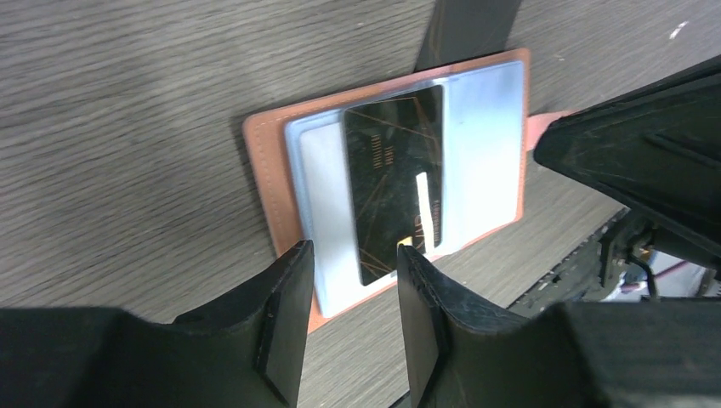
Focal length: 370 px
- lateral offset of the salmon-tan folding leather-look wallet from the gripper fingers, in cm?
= 3.0 to the left
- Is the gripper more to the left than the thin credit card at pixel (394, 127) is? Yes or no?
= Yes
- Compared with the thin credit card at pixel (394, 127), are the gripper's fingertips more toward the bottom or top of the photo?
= Bottom
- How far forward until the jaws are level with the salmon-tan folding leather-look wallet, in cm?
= 2.3
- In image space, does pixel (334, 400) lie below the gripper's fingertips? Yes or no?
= Yes
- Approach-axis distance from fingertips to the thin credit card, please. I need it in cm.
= 4.2
